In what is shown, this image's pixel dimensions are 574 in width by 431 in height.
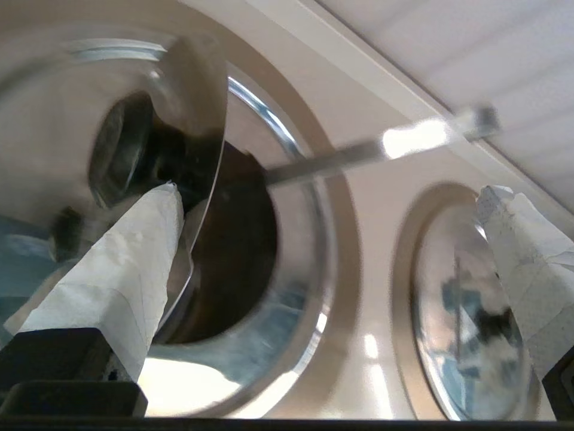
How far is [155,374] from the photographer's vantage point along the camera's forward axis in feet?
0.694

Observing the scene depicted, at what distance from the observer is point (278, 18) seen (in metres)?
0.334

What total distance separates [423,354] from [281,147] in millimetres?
225

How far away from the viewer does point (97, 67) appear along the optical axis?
22.6cm

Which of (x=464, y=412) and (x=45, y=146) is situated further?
(x=464, y=412)

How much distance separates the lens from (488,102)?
42.6 cm

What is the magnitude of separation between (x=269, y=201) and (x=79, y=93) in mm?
137

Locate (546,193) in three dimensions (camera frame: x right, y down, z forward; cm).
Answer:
(39.5, -3.3, 57.6)

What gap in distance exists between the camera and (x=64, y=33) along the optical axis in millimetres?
217

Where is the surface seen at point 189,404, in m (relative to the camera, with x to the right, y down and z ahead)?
(-0.055, 0.107, 0.219)

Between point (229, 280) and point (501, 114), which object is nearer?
point (229, 280)

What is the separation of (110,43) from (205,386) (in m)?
0.210

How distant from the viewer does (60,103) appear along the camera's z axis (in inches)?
8.25

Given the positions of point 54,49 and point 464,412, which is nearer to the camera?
point 54,49

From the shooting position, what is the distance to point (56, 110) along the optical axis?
208 mm

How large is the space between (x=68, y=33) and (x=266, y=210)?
15.9 cm

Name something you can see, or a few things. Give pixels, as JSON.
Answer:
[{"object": "black knob", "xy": [153, 152]}]

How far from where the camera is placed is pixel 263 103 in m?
0.296
